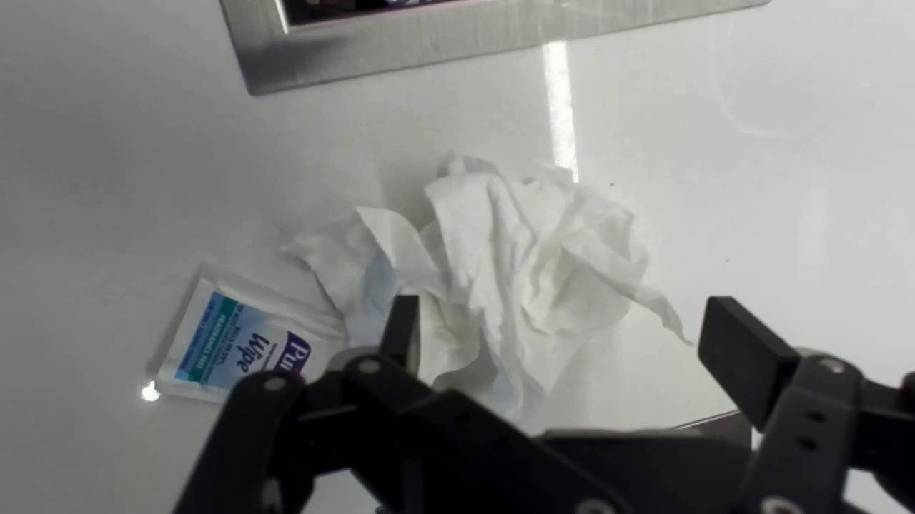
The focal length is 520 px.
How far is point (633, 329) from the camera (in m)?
0.233
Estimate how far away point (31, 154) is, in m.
0.168
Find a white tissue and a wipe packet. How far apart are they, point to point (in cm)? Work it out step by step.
White tissue: pixel (522, 266), depth ≈ 18.3 cm
Wipe packet: pixel (249, 333), depth ≈ 19.8 cm
Offset in the image plane ≈ 10.5 cm
Depth offset = 19.8 − 18.3 = 1.5 cm
Distance = √(offset in the image plane² + depth offset²) = √(10.5² + 1.5²) = 10.6 cm
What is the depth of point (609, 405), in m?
0.245
